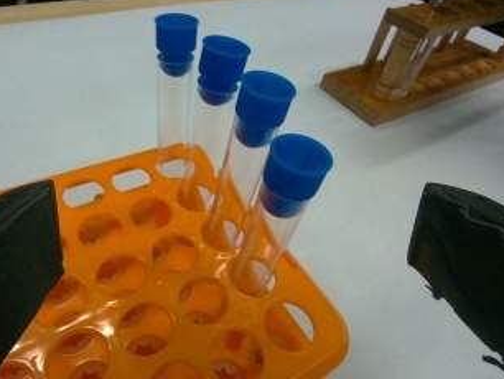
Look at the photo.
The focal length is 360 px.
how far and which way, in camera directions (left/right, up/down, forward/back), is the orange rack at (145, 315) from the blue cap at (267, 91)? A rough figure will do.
4 cm to the left / 7 cm down / 2 cm forward
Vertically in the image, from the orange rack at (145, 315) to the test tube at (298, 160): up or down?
up
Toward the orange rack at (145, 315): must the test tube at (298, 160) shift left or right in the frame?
left
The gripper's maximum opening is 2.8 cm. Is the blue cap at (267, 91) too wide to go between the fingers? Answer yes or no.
no
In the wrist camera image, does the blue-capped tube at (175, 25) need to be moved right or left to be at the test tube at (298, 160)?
right
